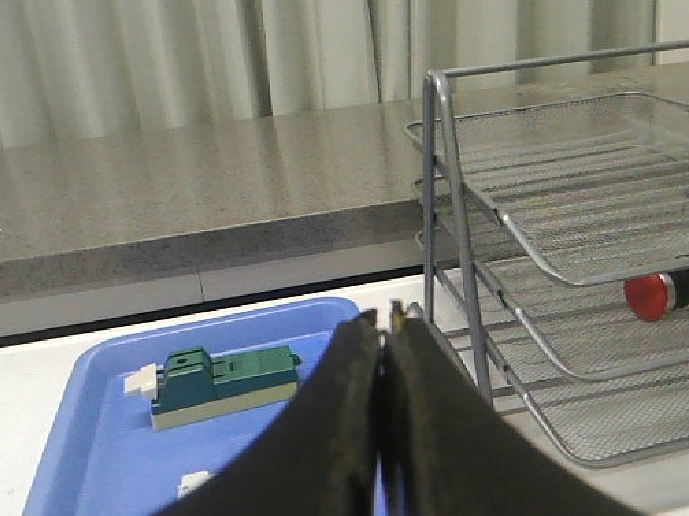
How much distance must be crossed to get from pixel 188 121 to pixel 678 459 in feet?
3.311

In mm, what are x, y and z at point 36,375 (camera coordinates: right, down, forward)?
(-290, 110, 665)

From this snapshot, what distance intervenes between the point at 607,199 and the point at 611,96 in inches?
8.97

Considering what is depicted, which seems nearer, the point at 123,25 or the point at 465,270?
the point at 465,270

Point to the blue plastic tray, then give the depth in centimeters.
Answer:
(92,456), 54.1 centimeters

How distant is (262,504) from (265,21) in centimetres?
120.7

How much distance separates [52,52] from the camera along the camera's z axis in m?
1.170

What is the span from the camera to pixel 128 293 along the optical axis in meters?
0.734

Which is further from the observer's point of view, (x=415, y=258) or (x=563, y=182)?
(x=415, y=258)

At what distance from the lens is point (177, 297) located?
2.445ft

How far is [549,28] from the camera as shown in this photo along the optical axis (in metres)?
1.297

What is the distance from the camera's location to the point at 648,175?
0.536 metres

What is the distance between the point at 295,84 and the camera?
1254 mm

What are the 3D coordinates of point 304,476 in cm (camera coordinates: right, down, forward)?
(-0.4, 2.3, 7.3)

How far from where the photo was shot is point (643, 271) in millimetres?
385

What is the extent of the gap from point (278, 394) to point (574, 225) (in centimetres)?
27.8

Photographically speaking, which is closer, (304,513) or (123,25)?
(304,513)

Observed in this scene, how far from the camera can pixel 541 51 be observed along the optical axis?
1.321 m
